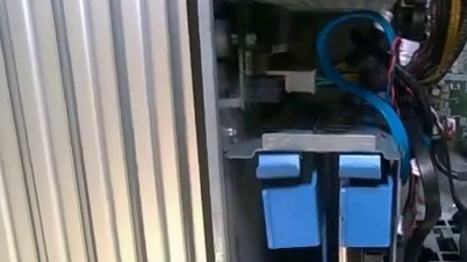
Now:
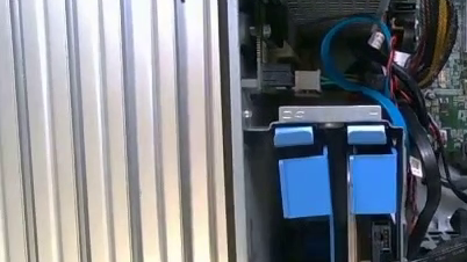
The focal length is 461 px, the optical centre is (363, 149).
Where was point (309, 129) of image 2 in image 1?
[296, 158]
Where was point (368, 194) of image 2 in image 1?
[361, 227]
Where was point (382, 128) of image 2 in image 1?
[377, 158]
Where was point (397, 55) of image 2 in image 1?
[404, 44]
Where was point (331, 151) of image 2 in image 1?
[321, 175]
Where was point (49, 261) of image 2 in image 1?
[50, 232]
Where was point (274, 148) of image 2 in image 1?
[257, 179]
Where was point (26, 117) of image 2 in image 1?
[14, 89]
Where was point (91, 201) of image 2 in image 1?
[87, 176]
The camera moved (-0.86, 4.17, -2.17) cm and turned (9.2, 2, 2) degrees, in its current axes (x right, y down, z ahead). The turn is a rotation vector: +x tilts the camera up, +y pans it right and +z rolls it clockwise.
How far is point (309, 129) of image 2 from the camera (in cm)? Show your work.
Same point in image 1: (296, 158)
Lens distortion: small
Corrected for the turn = (296, 158) rotated by (-9.2, -2, -2) degrees = (280, 236)
Parallax in y = 236 − 129 = 107 px
Pixels from centre = 236 − 149 = 87 px
Depth = (focal length × move down − pixels from centre × move ahead) / parallax = (461 × 4.17 − 87 × (-2.17)) / 107 = (1922.37 − (-188.79)) / 107 = 2111.16 / 107 = 19.7 cm
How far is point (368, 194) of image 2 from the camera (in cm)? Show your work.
Same point in image 1: (361, 227)
Lens distortion: small
Corrected for the turn = (361, 227) rotated by (-9.2, -2, -2) degrees = (349, 306)
Parallax in y = 306 − 194 = 112 px
Pixels from centre = 306 − 149 = 157 px
Depth = (focal length × move down − pixels from centre × move ahead) / parallax = (461 × 4.17 − 157 × (-2.17)) / 112 = (1922.37 − (-340.69)) / 112 = 2263.06 / 112 = 20.2 cm
